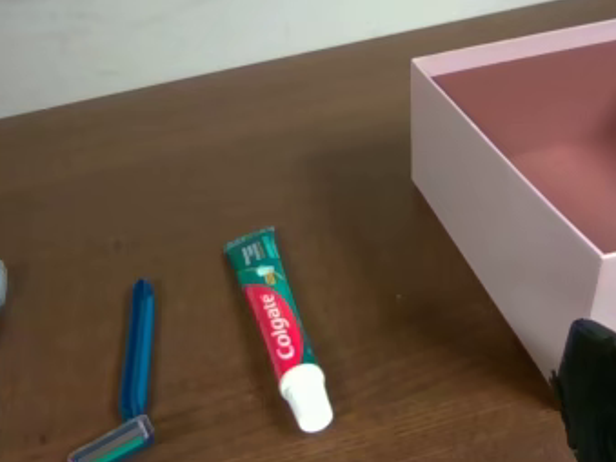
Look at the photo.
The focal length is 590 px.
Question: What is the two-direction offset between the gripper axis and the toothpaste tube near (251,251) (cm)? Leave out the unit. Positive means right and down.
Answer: (-1.7, 14.4)

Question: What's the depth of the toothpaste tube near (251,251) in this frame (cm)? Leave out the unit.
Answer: 36.0

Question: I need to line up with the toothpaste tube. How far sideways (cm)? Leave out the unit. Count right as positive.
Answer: -1.7

